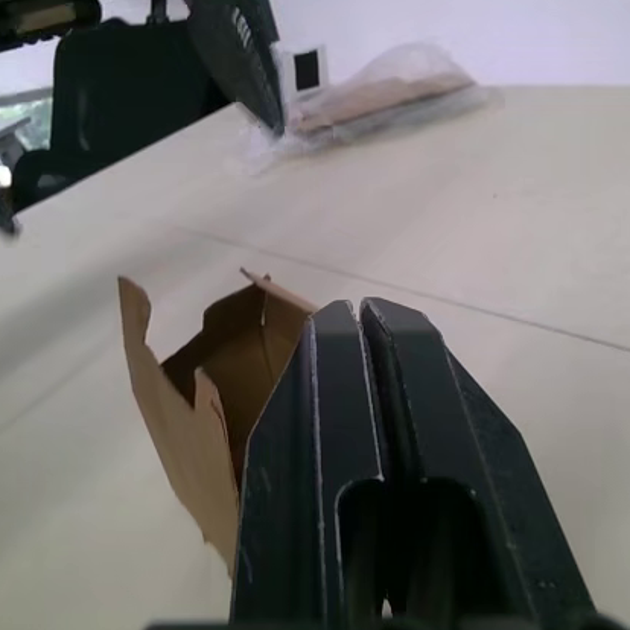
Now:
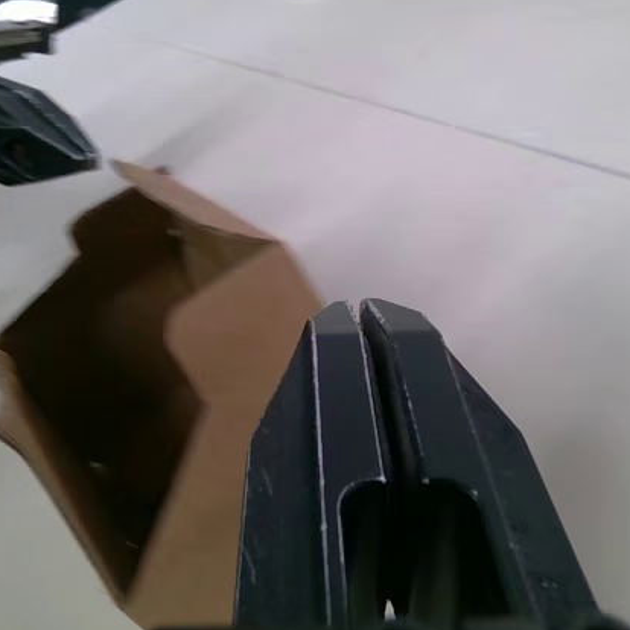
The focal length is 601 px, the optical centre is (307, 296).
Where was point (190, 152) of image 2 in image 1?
[172, 315]
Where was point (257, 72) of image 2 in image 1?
[224, 243]
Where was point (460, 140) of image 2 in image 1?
[402, 301]
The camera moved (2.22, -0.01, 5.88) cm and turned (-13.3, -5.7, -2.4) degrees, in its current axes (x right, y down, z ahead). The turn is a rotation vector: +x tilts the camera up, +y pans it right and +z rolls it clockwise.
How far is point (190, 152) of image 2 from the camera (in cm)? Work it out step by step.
Same point in image 1: (172, 315)
Lens distortion: small
Corrected for the turn = (172, 315) rotated by (13.3, 5.7, 2.4) degrees = (234, 170)
Parallax in x = 234 − 190 = 44 px
Pixels from centre = 234 − 307 = -73 px
Depth = (focal length × move right − pixels from centre × move ahead) ÷ parallax = (601 × 2.22 − (-73) × 5.88) ÷ 44 = (1334.22 − (-429.24)) ÷ 44 = 1763.46 ÷ 44 = 40.1 cm
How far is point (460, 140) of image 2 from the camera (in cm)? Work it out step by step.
Same point in image 1: (402, 301)
Lens distortion: small
Corrected for the turn = (402, 301) rotated by (13.3, 5.7, 2.4) degrees = (471, 163)
Parallax in y = 163 − 140 = 23 px
Pixels from centre = 163 − 296 = -133 px
Depth = (focal length × move down − pixels from centre × move ahead) ÷ parallax = (601 × (-0.01) − (-133) × 5.88) ÷ 23 = (-6.01 − (-782.04)) ÷ 23 = 776.03 ÷ 23 = 33.7 cm
